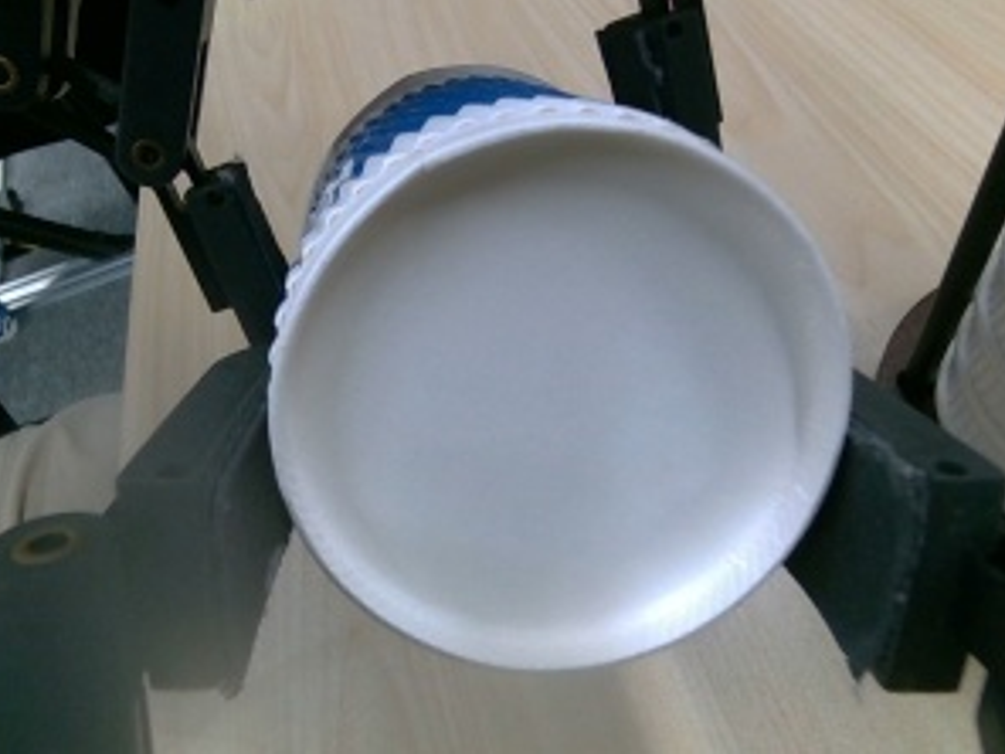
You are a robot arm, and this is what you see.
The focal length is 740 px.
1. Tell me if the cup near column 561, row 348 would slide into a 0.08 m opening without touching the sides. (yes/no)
Yes
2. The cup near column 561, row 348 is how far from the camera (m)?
0.072 m
